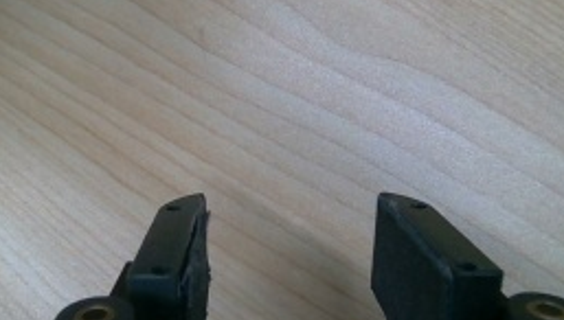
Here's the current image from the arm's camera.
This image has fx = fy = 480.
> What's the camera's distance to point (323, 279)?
12.5 cm, roughly.
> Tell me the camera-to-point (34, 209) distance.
12.8 cm.
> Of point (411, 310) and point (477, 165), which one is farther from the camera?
Point (477, 165), it's more distant.
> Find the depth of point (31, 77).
I'd say 13.8 cm.
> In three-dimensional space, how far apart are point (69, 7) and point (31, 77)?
2.4 cm
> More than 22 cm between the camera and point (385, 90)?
no
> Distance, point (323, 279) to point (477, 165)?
5.2 cm or so.
